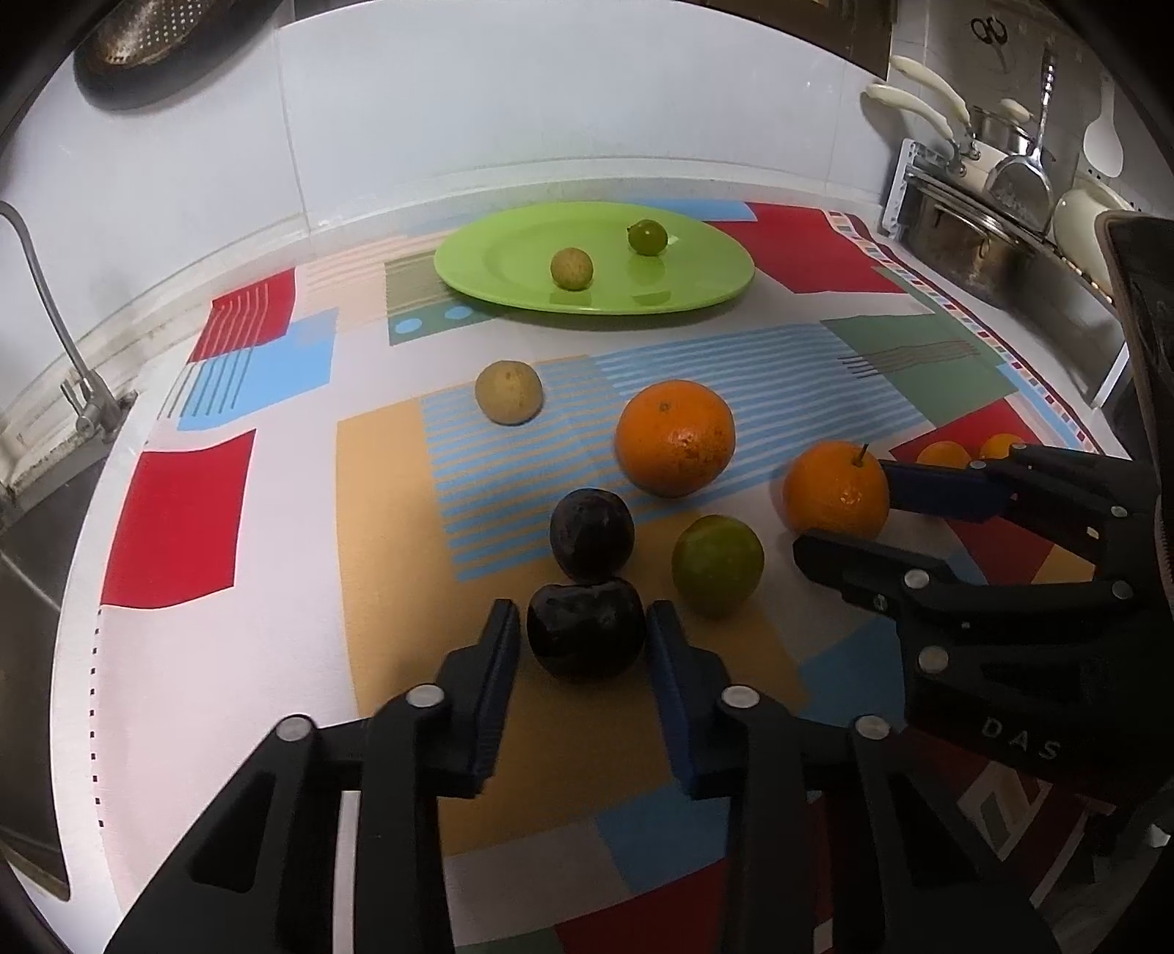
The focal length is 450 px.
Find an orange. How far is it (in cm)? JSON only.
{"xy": [674, 432], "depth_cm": 13.9}
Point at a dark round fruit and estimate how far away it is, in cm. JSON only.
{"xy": [593, 531], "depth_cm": 12.8}
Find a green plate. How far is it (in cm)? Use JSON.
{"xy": [499, 260], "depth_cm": 27.9}
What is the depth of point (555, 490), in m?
0.163
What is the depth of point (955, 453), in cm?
14.4
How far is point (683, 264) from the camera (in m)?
0.281
